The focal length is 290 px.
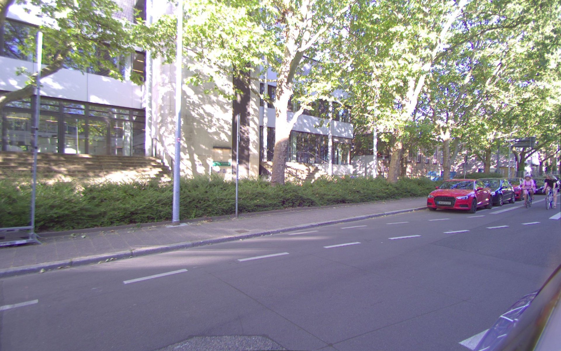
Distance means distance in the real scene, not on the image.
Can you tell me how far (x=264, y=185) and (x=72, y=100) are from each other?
13.9m

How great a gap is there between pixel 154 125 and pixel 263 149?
7554 millimetres

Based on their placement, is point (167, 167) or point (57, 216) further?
point (167, 167)

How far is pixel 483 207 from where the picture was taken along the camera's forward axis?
45.4ft

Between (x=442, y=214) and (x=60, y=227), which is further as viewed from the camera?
(x=442, y=214)

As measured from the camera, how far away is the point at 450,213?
11.7 metres

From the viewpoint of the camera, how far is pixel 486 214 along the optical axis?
11152 mm

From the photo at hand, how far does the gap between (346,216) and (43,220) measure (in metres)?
8.51

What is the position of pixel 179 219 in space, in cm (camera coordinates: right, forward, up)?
(-270, 807, -127)

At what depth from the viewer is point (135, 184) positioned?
908 cm

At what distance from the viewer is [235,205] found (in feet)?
31.2

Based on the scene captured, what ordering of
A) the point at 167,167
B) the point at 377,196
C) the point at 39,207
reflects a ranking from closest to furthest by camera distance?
the point at 39,207 < the point at 377,196 < the point at 167,167

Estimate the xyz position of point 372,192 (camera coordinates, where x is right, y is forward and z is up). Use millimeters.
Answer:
(4835, 14723, -1006)

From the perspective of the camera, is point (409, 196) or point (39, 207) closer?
point (39, 207)

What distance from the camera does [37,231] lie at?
20.6 feet

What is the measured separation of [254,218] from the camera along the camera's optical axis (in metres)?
9.08

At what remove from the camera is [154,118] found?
56.3 ft

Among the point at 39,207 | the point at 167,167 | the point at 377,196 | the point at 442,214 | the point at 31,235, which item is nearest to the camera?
the point at 31,235

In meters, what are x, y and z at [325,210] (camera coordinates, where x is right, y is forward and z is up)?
(1.91, 11.41, -1.43)

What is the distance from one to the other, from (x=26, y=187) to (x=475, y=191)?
15.5 meters

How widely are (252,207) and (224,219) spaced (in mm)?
1292

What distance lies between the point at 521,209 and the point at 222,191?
13186mm

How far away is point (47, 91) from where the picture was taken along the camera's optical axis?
53.9 ft
